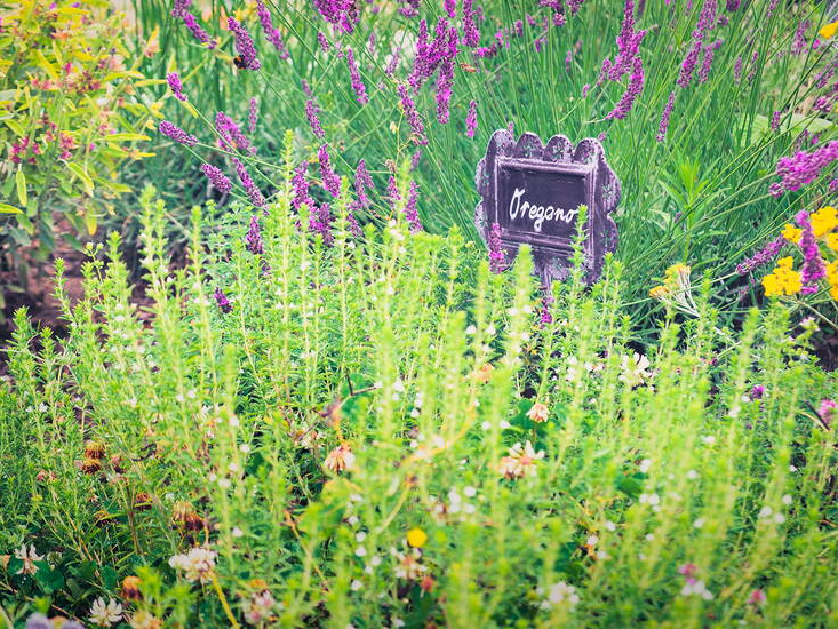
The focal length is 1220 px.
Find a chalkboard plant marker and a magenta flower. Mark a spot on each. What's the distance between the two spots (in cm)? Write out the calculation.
Chalkboard plant marker: at (548, 200), depth ≈ 99.8 cm
Magenta flower: at (629, 92), depth ≈ 95.1 cm
Offset across the image ≈ 9.8 cm
Depth offset = 99.8 - 95.1 = 4.7 cm
Straight-line distance = sqrt(offset across the image^2 + depth offset^2) = sqrt(9.8^2 + 4.7^2) = 10.9 cm
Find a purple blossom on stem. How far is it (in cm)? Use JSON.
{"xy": [809, 255], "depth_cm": 85.0}
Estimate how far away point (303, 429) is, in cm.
83.9
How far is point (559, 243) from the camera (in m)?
0.992
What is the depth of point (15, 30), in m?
1.092
